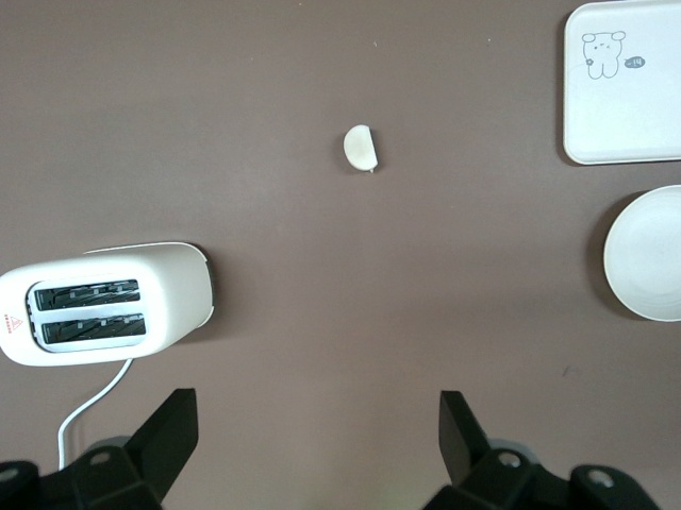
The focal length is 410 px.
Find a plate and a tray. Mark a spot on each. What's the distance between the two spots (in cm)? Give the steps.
Plate: at (648, 253), depth ≈ 61.6 cm
Tray: at (627, 97), depth ≈ 59.4 cm
Gap in the image plane ≈ 23.2 cm
Depth gap = 61.6 - 59.4 = 2.2 cm
Distance = √(gap in the image plane² + depth gap²) = √(23.2² + 2.2²) = 23.3 cm
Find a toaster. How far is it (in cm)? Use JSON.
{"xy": [160, 305], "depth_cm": 48.7}
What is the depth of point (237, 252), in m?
0.639
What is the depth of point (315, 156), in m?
0.620
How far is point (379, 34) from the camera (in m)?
0.597
